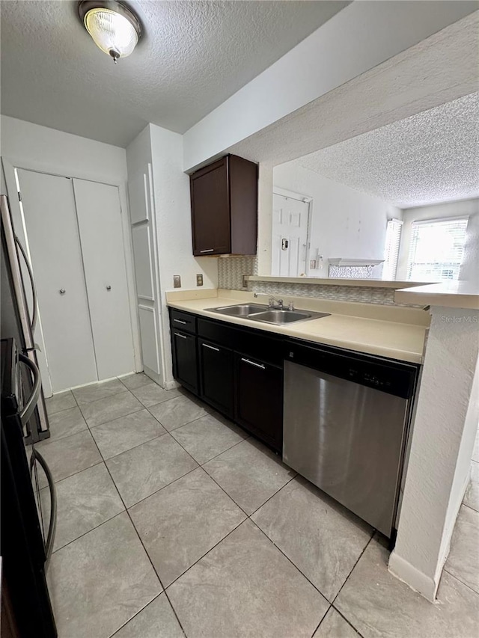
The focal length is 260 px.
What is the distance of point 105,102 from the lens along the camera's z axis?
190 cm

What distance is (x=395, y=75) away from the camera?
1.19 meters

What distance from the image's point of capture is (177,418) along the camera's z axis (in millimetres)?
2131

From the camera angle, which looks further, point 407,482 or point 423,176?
point 423,176

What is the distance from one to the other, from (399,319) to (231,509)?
54.9 inches

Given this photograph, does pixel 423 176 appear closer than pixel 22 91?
No

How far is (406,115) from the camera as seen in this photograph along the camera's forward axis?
149 centimetres

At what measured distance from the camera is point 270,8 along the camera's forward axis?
1210 millimetres

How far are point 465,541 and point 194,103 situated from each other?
121 inches

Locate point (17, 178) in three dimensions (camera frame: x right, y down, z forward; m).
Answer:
(-1.85, -1.17, 2.15)

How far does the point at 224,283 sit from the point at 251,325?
1.31m

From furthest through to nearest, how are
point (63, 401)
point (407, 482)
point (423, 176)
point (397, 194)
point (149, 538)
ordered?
point (397, 194), point (423, 176), point (63, 401), point (149, 538), point (407, 482)

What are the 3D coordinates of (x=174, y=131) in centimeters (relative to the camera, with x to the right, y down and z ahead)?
(-58, -169, 231)

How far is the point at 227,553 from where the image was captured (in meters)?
1.13

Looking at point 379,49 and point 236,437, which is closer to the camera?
point 379,49

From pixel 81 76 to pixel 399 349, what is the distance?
2.44 meters

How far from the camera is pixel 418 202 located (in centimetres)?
501

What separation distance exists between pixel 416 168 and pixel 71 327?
4499 mm

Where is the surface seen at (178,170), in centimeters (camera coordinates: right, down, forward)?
(-57, -139, 241)

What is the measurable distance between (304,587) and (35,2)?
278cm

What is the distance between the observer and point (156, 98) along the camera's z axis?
73.2 inches

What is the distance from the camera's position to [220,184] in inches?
85.8

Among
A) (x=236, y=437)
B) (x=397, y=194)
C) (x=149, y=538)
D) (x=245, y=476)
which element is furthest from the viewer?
(x=397, y=194)
